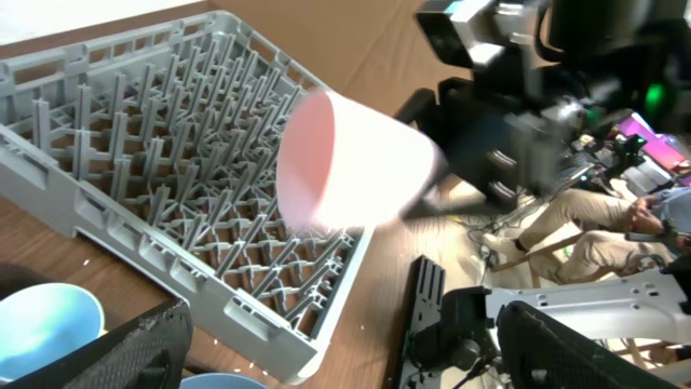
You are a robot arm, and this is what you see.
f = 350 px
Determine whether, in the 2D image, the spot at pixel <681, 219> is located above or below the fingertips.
above

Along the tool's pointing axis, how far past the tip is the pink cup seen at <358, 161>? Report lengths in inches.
3.6 inches

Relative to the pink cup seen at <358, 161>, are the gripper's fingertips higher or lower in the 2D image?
lower

